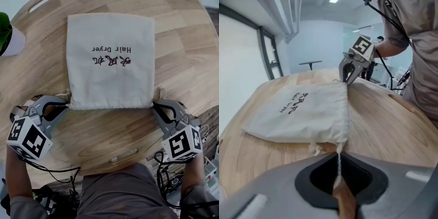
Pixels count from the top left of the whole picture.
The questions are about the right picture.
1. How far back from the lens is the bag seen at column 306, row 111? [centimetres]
roughly 16.9 centimetres
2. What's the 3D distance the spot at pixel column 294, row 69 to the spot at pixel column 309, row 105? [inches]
roughly 128.4 inches
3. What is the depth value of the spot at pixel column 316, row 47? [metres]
roughly 2.493 metres
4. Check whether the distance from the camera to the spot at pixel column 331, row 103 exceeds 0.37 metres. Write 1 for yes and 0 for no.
0
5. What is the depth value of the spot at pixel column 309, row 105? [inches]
roughly 7.3 inches
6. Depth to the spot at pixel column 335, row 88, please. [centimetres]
roughly 24.6 centimetres
